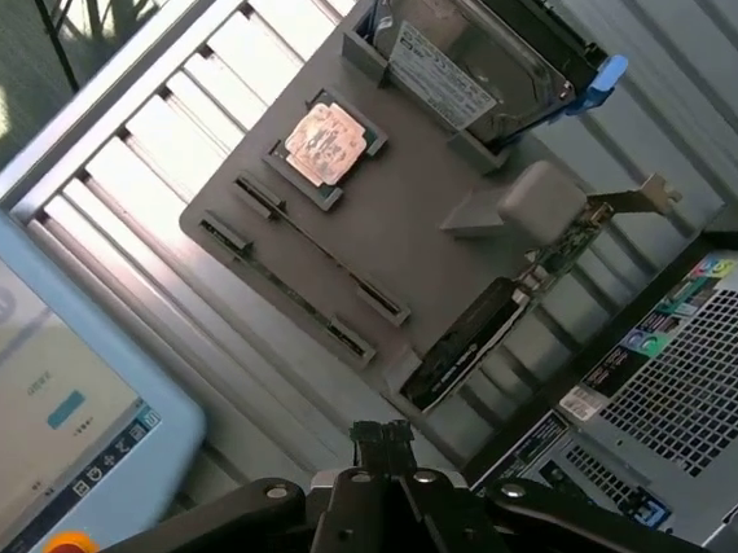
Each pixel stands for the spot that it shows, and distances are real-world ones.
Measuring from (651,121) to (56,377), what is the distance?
0.444m

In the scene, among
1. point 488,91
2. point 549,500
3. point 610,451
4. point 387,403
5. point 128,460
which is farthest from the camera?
point 387,403

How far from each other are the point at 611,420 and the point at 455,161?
0.192 meters

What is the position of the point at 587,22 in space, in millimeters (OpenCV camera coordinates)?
(155, -180, 359)

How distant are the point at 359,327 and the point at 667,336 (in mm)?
198

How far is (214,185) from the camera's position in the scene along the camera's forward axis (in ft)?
1.122

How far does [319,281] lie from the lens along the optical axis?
1.146 feet

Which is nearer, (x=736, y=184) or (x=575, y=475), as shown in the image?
(x=575, y=475)

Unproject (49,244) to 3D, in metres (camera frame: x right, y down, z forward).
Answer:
(-0.220, -0.022, 0.343)

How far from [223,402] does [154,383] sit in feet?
0.186

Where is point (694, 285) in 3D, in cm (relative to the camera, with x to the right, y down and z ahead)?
(21.8, 0.6, 34.3)

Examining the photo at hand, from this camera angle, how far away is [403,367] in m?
0.338

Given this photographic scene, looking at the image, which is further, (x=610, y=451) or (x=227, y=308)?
(x=227, y=308)

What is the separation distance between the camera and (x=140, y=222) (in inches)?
13.66

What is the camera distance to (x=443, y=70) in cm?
26.7

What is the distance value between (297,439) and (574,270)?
23.5 centimetres

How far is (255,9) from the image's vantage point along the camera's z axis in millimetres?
341

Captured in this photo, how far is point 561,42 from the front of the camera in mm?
204

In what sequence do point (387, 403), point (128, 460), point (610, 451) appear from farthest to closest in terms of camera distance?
point (387, 403)
point (128, 460)
point (610, 451)

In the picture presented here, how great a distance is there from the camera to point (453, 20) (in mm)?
218

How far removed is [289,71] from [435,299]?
18.6 cm

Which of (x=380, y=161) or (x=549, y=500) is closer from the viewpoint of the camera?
(x=549, y=500)

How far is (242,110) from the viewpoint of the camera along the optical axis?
34.6 centimetres
